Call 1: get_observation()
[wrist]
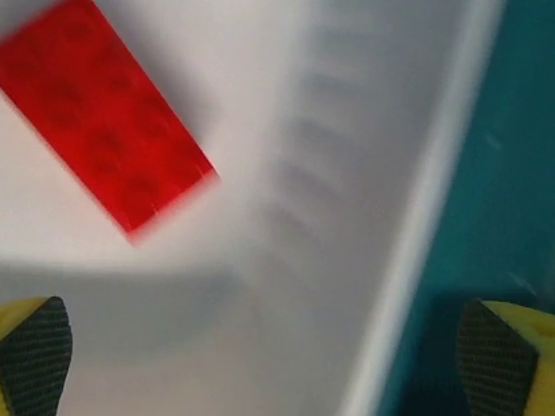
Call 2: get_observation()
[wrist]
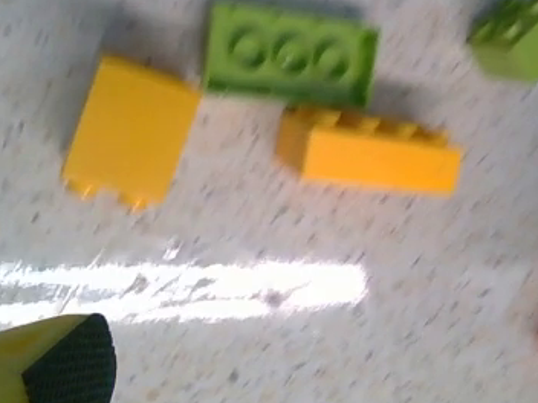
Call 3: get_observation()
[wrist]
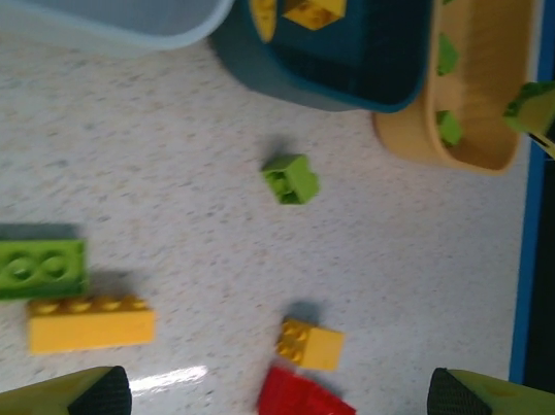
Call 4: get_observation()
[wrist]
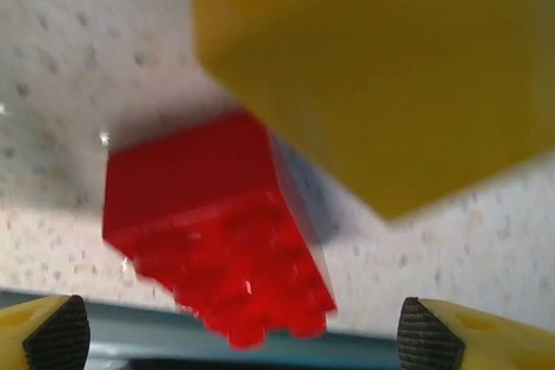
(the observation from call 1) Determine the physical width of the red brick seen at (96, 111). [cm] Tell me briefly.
Maybe 3.1 centimeters.
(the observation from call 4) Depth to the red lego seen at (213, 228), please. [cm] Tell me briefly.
Roughly 7.8 centimeters from the viewpoint.
